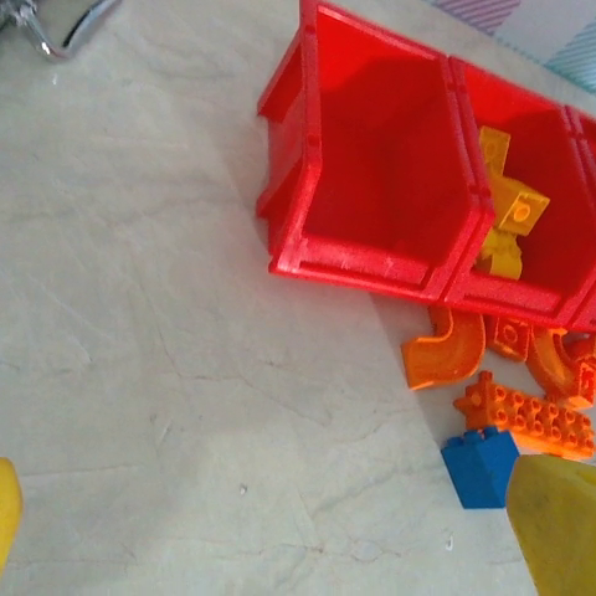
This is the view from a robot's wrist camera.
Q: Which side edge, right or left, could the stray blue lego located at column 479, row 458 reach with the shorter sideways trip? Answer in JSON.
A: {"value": "right"}
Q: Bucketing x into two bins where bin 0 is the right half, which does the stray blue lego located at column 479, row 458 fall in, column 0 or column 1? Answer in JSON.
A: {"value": "column 0"}
